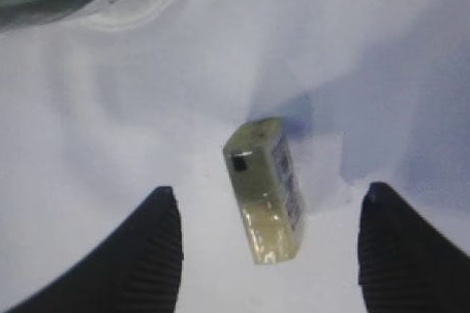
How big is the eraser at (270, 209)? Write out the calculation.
Physical size ≈ 3.8 cm
Opposite edges: (249, 122), (283, 261)
Size in the image = √((283 - 249)² + (261 - 122)²) = 143 px
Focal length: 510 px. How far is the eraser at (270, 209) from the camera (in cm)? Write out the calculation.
Distance = focal length · physical size / size in the image = 510 · 3.8 / 143 = 13.6 cm
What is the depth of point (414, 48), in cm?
13.1
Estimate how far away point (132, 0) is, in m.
0.145
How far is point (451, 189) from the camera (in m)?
0.138
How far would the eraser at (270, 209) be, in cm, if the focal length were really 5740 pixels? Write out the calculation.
Distance = focal length · physical size / size in the image = 5740 · 3.8 / 143 = 152.5 cm
